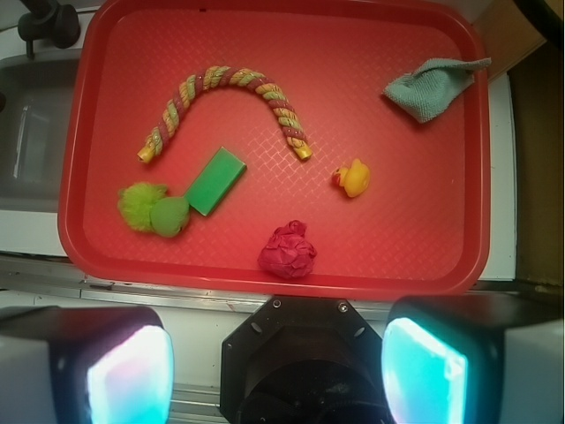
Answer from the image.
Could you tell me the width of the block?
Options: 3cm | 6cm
3cm
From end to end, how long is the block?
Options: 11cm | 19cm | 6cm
6cm
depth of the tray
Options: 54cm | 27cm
27cm
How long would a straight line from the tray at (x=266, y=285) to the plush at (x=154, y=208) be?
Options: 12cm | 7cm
12cm
